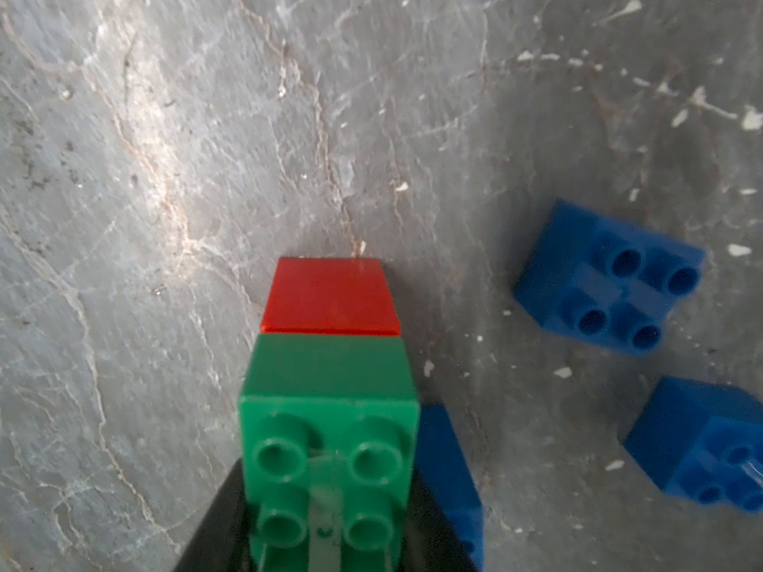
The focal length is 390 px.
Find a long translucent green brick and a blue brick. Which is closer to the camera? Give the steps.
Long translucent green brick: pixel (328, 405), depth ~ 6.5 cm
Blue brick: pixel (709, 441), depth ~ 12.2 cm
Depths: 6.5 < 12.2
Answer: long translucent green brick
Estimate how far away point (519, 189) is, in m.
0.114
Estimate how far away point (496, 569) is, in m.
0.172
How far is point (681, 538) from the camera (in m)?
0.164
